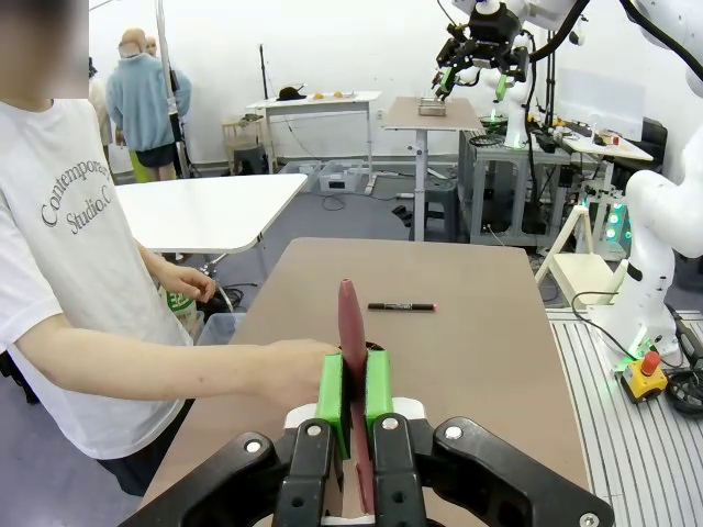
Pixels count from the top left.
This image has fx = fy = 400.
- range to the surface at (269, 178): 1495 millimetres
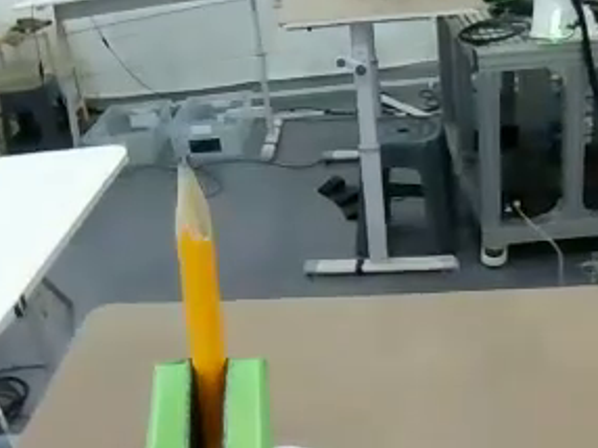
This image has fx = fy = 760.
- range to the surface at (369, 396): 688 millimetres
